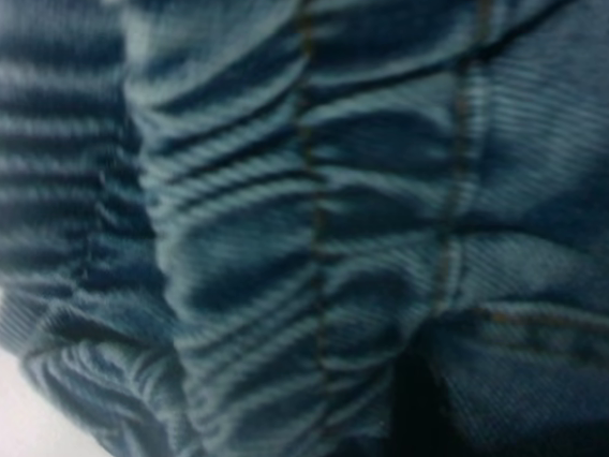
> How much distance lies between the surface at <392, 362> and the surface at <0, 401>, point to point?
The distance of the surface at <392, 362> from the surface at <0, 401> is about 9.6 centimetres.
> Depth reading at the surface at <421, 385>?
The distance between the lens and the surface at <421, 385> is 11.3 centimetres.
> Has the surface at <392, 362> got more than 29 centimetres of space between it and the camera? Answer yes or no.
no
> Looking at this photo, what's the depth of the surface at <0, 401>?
From where the picture was taken, the surface at <0, 401> is about 15.6 centimetres away.
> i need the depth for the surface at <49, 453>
The camera sees the surface at <49, 453> at a depth of 15.9 centimetres.
